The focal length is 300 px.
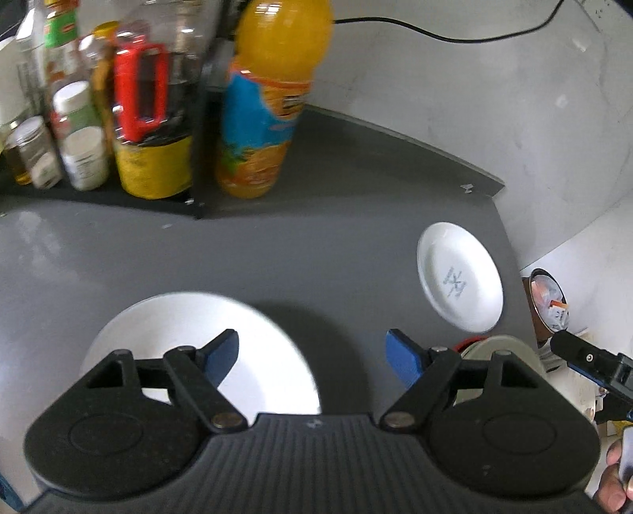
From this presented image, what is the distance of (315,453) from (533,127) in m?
0.659

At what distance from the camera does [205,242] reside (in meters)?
0.319

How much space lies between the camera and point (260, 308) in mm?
307

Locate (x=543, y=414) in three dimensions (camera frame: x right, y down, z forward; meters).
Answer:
(0.058, 0.038, 0.050)

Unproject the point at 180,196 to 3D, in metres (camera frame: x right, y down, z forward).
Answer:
(-0.153, -0.077, 0.304)

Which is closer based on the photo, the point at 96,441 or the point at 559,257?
the point at 96,441

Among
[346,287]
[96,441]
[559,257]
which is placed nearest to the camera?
[96,441]

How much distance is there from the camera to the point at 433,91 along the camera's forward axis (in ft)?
1.285

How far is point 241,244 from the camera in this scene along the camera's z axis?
1.089 feet

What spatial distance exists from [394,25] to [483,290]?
0.428 metres

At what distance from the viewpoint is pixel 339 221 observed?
0.396m

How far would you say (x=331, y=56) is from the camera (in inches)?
13.71

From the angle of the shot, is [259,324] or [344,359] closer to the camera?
[259,324]

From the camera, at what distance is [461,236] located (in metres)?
0.436

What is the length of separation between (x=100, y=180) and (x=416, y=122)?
502mm

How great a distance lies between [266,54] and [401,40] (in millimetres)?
253

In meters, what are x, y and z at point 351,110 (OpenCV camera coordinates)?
(0.062, -0.256, 0.439)

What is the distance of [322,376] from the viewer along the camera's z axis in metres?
0.294

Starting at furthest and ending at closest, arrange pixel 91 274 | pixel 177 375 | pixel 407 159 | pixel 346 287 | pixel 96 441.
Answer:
pixel 407 159, pixel 346 287, pixel 91 274, pixel 177 375, pixel 96 441

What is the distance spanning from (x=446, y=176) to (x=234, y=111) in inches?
17.91

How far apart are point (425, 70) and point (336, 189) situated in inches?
9.67

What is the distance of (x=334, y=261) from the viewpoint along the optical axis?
0.364 meters

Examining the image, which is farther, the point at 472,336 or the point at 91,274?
the point at 472,336
